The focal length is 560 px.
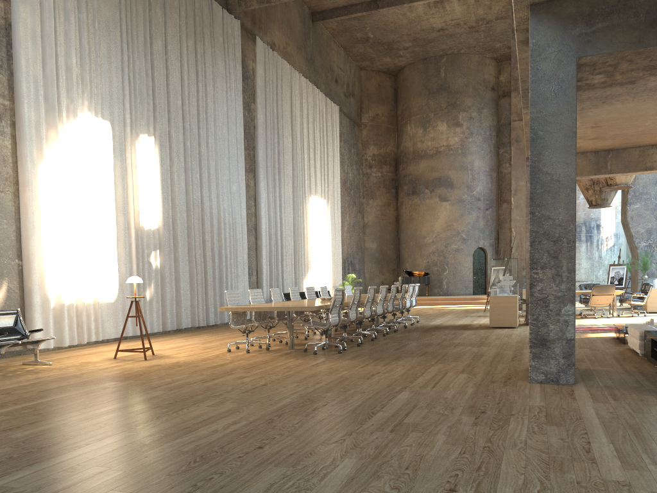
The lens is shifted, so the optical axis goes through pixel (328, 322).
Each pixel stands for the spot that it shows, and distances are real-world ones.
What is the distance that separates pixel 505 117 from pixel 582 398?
83.6 ft

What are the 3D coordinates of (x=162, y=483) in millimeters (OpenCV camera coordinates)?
(-936, 908, 3182)

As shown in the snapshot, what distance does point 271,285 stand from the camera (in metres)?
18.2

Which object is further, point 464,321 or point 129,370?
point 464,321

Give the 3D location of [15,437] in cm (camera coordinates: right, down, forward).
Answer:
(-237, 87, 426)

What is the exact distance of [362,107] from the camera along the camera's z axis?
28058 millimetres

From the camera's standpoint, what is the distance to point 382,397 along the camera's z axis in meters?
5.42

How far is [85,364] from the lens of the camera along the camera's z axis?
8.23 m

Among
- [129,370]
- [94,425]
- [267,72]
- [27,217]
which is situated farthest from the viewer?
[267,72]

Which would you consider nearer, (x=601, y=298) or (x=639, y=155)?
(x=639, y=155)

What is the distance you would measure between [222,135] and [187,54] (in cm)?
219

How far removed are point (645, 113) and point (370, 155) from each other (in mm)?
19571

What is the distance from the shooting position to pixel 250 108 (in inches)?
679

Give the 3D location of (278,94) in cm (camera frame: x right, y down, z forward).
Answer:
(-165, -754, 1865)

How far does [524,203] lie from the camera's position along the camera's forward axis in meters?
19.5

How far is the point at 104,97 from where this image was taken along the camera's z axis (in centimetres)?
1120

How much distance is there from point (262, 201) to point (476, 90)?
14.4m

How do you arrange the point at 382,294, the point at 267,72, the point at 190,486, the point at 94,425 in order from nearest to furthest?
the point at 190,486, the point at 94,425, the point at 382,294, the point at 267,72

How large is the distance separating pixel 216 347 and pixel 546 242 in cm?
617

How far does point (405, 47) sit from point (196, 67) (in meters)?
14.3

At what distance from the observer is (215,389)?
5996 mm

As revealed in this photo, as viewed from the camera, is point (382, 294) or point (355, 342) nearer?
point (355, 342)

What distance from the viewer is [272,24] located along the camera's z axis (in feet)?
61.1
